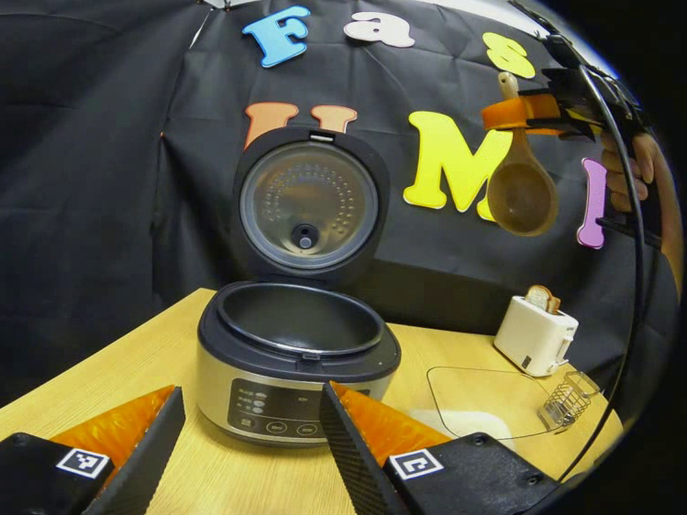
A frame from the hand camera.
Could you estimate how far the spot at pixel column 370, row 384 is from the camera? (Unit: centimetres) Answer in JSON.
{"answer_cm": 22.5}
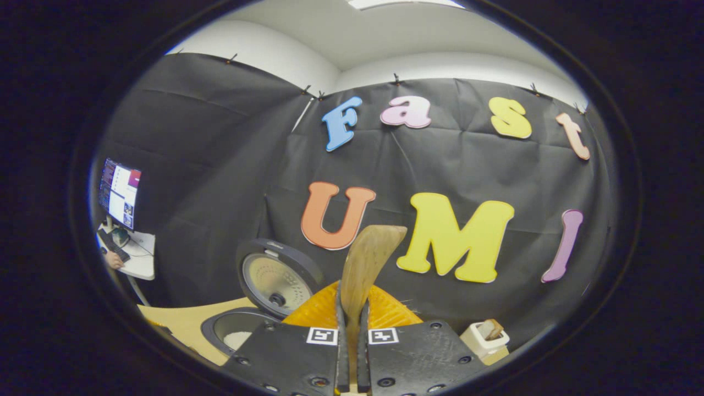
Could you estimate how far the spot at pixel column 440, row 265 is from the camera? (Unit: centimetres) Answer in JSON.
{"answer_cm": 50.6}
